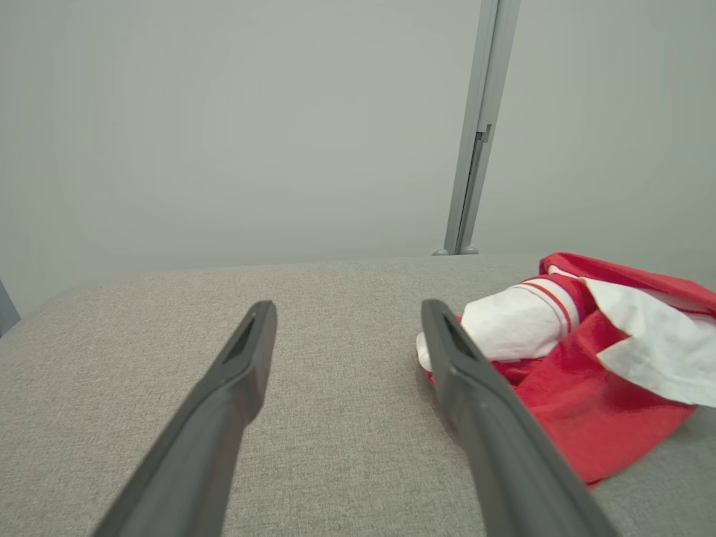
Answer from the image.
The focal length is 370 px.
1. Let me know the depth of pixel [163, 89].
0.614 meters
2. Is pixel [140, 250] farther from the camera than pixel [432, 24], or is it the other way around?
pixel [140, 250]
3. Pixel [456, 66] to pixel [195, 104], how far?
0.461 meters
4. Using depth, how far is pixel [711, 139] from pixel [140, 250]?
1.256 meters
